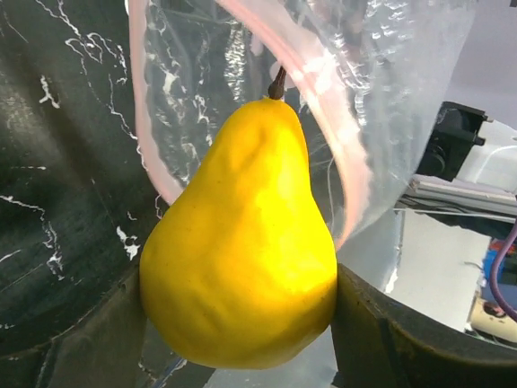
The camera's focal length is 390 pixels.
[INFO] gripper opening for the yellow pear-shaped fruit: 6cm.
